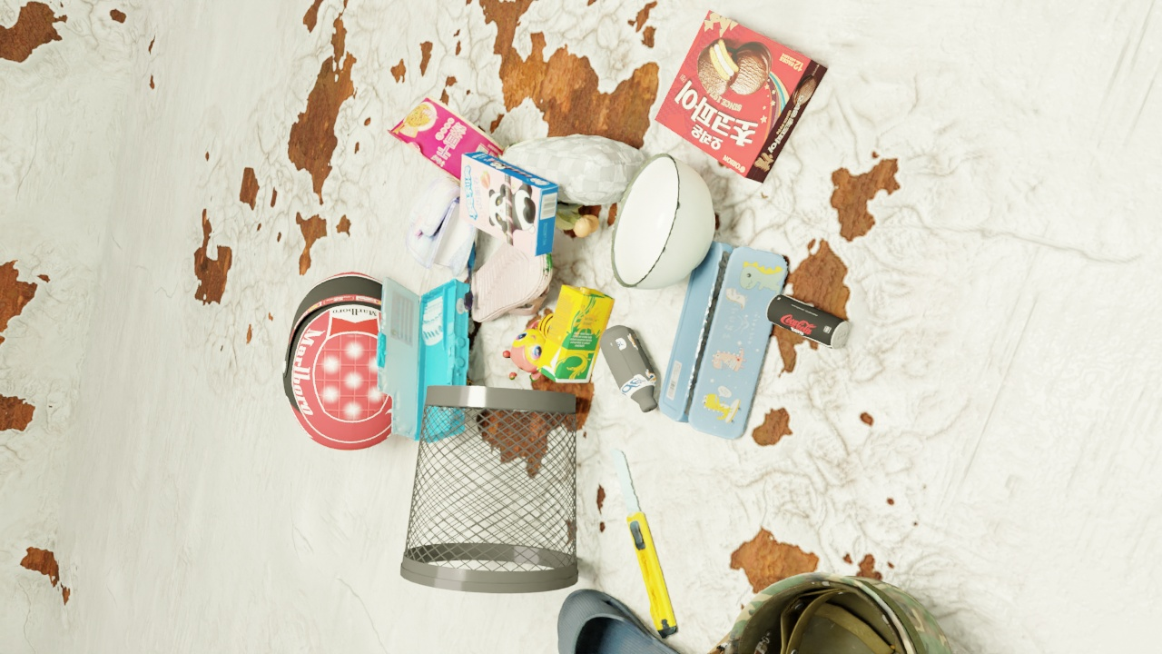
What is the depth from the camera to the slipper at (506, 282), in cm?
113.5
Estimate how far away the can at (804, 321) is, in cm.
84.3
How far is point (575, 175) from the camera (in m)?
0.980
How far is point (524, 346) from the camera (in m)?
1.089
